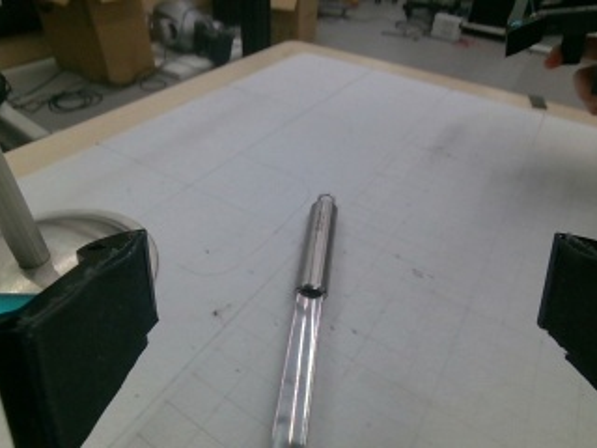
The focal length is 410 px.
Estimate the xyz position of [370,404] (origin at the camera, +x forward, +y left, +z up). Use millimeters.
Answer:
(218, -39, -98)

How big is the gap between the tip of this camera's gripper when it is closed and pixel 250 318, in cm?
16.0

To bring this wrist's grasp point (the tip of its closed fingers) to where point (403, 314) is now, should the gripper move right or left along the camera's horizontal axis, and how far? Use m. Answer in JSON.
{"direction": "right", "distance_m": 0.058}

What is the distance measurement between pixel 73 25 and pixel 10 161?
7.047 ft

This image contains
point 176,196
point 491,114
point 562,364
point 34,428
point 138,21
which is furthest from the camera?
point 138,21

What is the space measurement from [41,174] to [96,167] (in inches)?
1.79

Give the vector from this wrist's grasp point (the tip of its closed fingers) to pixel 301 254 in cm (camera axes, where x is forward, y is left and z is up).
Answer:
(19.2, 1.0, -1.6)

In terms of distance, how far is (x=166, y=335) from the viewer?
0.809 feet

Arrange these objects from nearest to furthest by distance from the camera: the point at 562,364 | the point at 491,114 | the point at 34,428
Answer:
the point at 34,428 < the point at 562,364 < the point at 491,114

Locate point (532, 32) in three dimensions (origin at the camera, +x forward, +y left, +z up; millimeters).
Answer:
(358, -211, 172)

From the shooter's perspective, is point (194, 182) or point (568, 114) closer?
point (194, 182)

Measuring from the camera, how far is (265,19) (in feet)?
4.78

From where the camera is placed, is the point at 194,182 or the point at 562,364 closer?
the point at 562,364

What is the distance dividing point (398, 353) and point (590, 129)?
45.0cm

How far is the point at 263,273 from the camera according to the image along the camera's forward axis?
0.950 feet

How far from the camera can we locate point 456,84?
0.64 m

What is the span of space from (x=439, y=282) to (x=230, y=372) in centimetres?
15.8

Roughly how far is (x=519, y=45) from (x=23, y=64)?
9.286ft

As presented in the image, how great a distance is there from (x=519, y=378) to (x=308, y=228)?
0.559 ft

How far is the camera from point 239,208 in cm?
34.7

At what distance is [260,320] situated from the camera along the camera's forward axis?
258 mm

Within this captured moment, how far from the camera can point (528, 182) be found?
398 millimetres

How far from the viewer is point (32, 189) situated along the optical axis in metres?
0.35

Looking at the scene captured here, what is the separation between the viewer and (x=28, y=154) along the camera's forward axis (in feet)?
1.31

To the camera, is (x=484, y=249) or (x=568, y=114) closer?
(x=484, y=249)

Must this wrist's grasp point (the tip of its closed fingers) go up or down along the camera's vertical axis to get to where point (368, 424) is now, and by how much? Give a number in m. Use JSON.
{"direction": "down", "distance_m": 0.097}

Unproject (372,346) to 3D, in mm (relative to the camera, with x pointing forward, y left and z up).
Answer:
(246, -45, -75)
